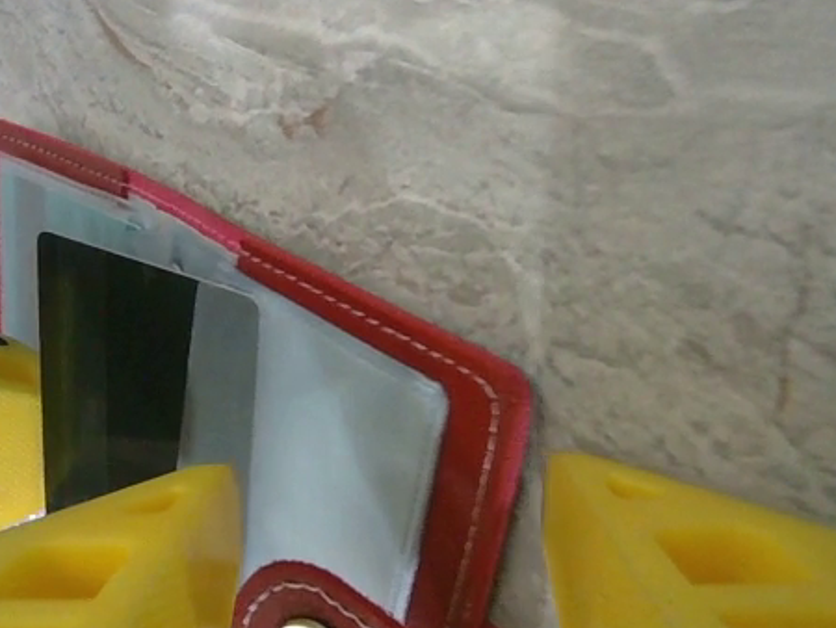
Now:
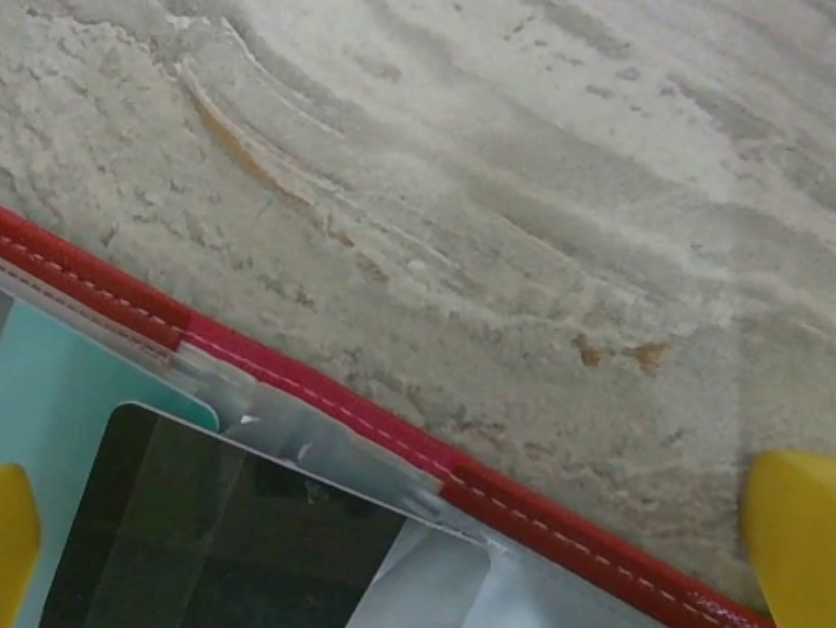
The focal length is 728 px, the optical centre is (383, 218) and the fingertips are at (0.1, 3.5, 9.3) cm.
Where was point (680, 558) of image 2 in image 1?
[369, 289]
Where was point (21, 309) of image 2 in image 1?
[49, 193]
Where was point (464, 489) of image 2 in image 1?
[248, 259]
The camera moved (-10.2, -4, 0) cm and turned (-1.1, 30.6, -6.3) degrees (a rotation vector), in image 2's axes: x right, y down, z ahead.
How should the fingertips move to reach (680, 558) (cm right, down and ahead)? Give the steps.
Match in image 1: (369, 289)
Lens distortion: small
Without the rotation = (369, 289) rotated by (1.1, -30.6, 6.3) degrees = (-74, 259)
Disparity in x = -74 - 680 = -754 px
Pixels from centre = -74 - 383 = -457 px
Depth = (focal length × move right - pixels from centre × move ahead) / disparity = (728 × (-10.2) - (-457) × 0) / (-754) = (-7425.6 - 0) / (-754) = -7425.6 / (-754) = 9.8 cm
Right of the camera = (x - centre x) × depth / focal length = (680 - 383) × 9.8 / 728 = 4.0 cm
Down from the camera = (y - centre y) × depth / focal length = (558 - 218) × 9.8 / 728 = 4.6 cm
Offset = (right, down, depth) - fingertips = (4.0, 4.6, 9.8) - (0.1, 3.5, 9.3) = (3.9, 1.1, 0.5) cm
Would closing now pinch that exact spot? maybe
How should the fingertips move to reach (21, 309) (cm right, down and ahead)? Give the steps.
Match in image 1: (49, 193)
Lens distortion: small
Without the rotation = (49, 193) rotated by (1.1, -30.6, 6.3) degrees = (-656, 71)
Disparity in x = -656 - 21 = -677 px
Pixels from centre = -656 - 383 = -1039 px
Depth = (focal length × move right - pixels from centre × move ahead) / disparity = (728 × (-10.2) - (-1039) × 0) / (-677) = (-7425.6 - 0) / (-677) = -7425.6 / (-677) = 11.0 cm
Right of the camera = (x - centre x) × depth / focal length = (21 - 383) × 11.0 / 728 = -5.5 cm
Down from the camera = (y - centre y) × depth / focal length = (309 - 218) × 11.0 / 728 = 1.4 cm
Offset = (right, down, depth) - fingertips = (-5.5, 1.4, 11.0) - (0.1, 3.5, 9.3) = (-5.6, -2.1, 1.7) cm
Would closing now pinch that exact spot? no
